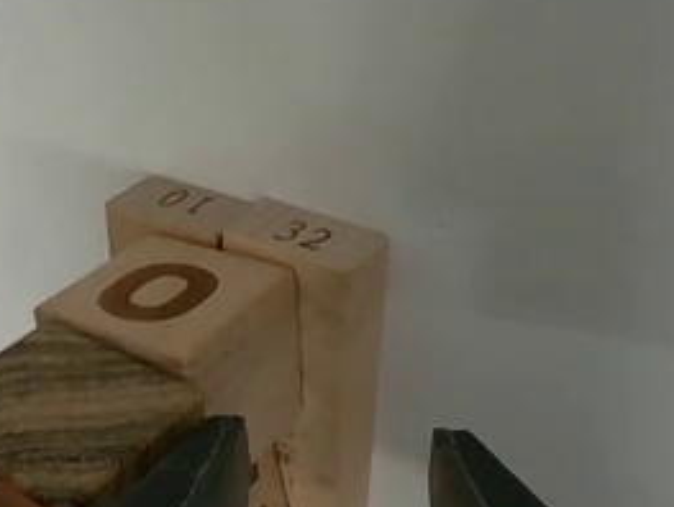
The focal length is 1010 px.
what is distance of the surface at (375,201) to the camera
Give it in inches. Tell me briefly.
The distance between the lens and the surface at (375,201) is 6.6 inches.
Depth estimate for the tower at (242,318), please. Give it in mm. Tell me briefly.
From the lens, the tower at (242,318) is about 153 millimetres away.
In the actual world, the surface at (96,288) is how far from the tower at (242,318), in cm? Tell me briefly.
The estimated distance from the tower at (242,318) to the surface at (96,288) is 2.5 centimetres.
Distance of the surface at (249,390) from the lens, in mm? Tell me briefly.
The camera is separated from the surface at (249,390) by 159 millimetres.
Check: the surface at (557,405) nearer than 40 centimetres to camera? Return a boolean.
true
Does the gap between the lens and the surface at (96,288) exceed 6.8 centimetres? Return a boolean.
true
